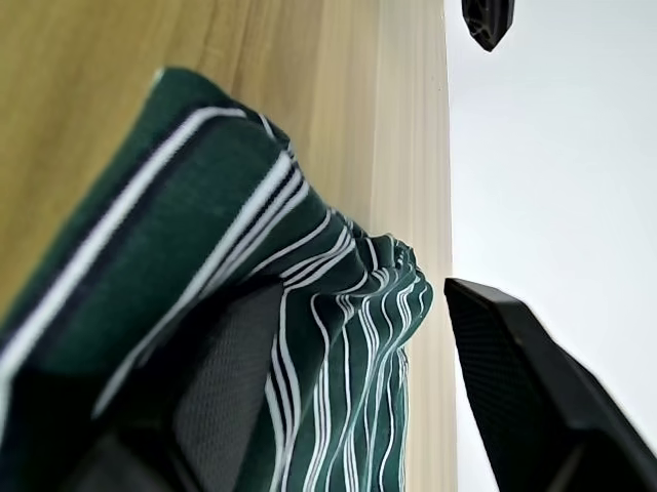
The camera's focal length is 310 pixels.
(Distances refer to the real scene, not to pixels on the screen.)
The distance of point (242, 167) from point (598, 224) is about 61.5cm.
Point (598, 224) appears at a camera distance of 49.9cm.
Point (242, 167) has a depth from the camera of 8.0cm.
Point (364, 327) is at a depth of 17.9cm.
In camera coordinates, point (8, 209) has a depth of 8.1cm.
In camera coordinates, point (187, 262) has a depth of 7.7cm.
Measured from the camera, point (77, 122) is 9.4cm away.
